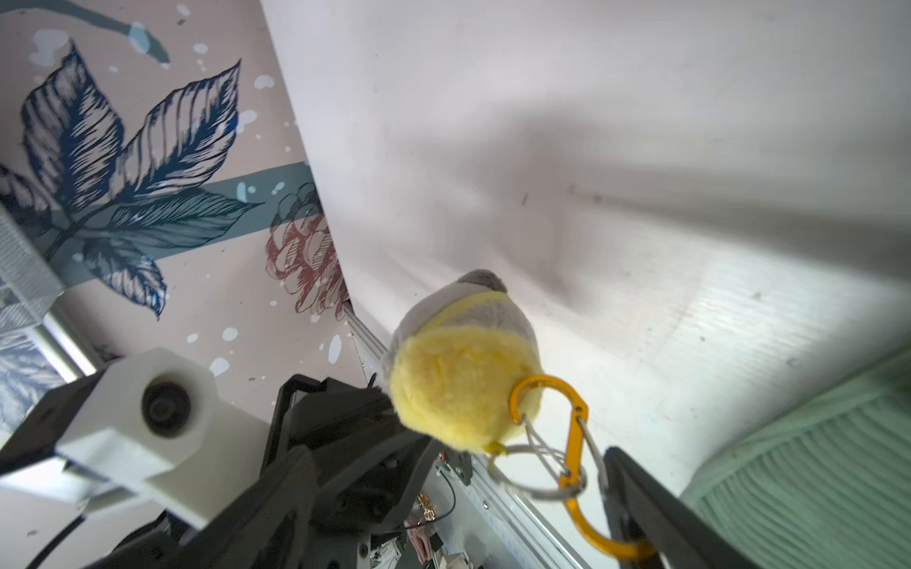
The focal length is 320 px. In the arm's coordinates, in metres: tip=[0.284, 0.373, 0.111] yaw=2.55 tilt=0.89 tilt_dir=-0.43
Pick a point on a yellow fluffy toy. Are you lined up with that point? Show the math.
Yellow fluffy toy: at (478, 370)
Spot straight below the gripper: (631, 316)
Offset right in the image ~ -0.008 m
Offset up in the image ~ 0.021 m (measured parallel to the ground, though from here the point appears below the landing spot)
Image right, in the arm's axes = (cos(yaw), sin(yaw)) = (cos(2.55), sin(2.55)) = (-0.830, 0.558)
Image up, in the arm's axes = (-sin(yaw), cos(yaw)) = (-0.558, -0.830)
Move = offset right * image right + offset up * image up = -0.008 * (-0.830, 0.558) + 0.021 * (-0.558, -0.830) = (-0.005, -0.022) m
Goal = tip + move = (0.284, 0.373) + (-0.005, -0.022) = (0.279, 0.351) m
Distance to move = sqrt((-0.005)**2 + (-0.022)**2) = 0.023 m
Lined up (within 0.02 m)? 0.023 >= 0.02, so no
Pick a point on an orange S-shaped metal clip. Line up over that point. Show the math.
Orange S-shaped metal clip: at (637, 550)
Spot straight below the gripper: (631, 316)
Offset right in the image ~ 0.043 m
Offset up in the image ~ -0.001 m
Image right, in the arm's axes = (cos(yaw), sin(yaw)) = (cos(2.55), sin(2.55)) = (-0.830, 0.558)
Image up, in the arm's axes = (-sin(yaw), cos(yaw)) = (-0.558, -0.830)
Move = offset right * image right + offset up * image up = 0.043 * (-0.830, 0.558) + (-0.001) * (-0.558, -0.830) = (-0.035, 0.025) m
Goal = tip + move = (0.284, 0.373) + (-0.035, 0.025) = (0.249, 0.398) m
Distance to move = sqrt((-0.035)**2 + 0.025**2) = 0.043 m
Lined up to begin with (within 0.02 m)? 0.043 >= 0.02, so no
